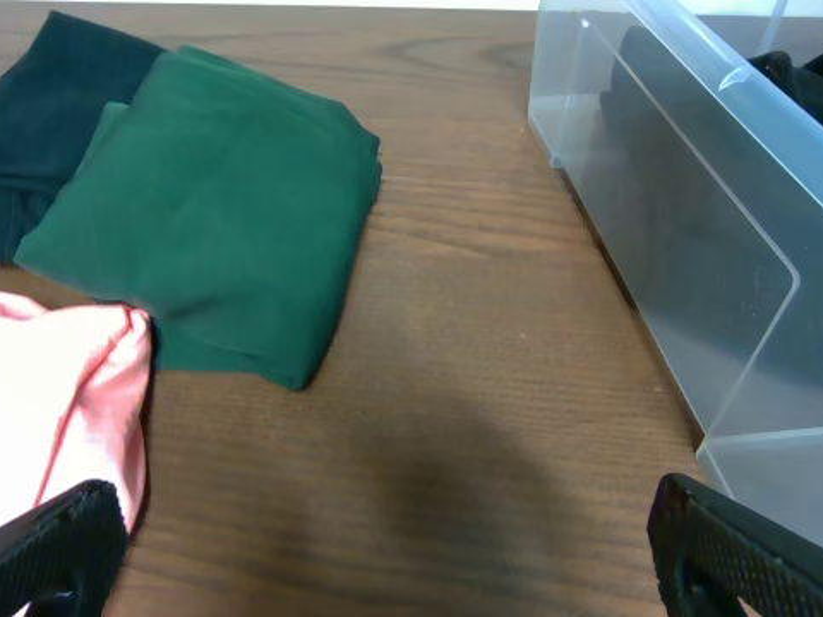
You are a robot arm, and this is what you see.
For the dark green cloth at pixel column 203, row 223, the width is 124 mm.
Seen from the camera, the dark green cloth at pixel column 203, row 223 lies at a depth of 238 mm.
